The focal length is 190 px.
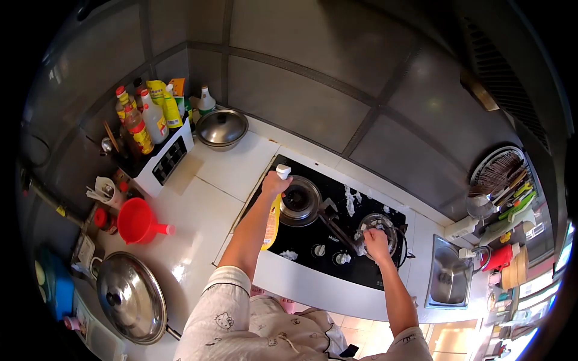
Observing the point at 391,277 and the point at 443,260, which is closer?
the point at 391,277

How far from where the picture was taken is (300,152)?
2.849 feet

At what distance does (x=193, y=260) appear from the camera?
519 mm

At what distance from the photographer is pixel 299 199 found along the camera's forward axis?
2.320 ft

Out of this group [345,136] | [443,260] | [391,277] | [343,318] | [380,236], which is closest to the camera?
[391,277]

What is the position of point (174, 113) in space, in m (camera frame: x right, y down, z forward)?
(-0.431, -0.234, 0.514)

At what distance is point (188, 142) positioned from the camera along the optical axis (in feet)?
2.233

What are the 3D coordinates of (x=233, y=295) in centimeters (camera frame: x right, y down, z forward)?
(-8.9, 16.2, 21.1)

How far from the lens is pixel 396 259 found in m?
0.681

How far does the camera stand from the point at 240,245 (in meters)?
0.297

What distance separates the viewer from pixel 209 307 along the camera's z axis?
0.595 ft

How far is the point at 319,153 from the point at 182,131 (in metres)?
0.622

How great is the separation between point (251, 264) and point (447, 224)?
1176 mm

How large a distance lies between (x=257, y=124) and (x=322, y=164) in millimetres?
369

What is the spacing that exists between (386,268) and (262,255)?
415 millimetres

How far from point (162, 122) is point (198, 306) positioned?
1.875 ft

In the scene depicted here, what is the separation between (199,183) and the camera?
0.676 metres

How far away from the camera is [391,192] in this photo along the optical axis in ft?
2.858

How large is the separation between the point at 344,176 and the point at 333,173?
2.33 inches

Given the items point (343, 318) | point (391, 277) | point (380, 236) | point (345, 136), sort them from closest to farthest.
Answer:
point (391, 277)
point (380, 236)
point (345, 136)
point (343, 318)

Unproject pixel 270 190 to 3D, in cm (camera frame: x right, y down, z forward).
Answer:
(-6.6, 2.5, 44.6)

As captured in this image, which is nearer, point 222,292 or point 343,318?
point 222,292
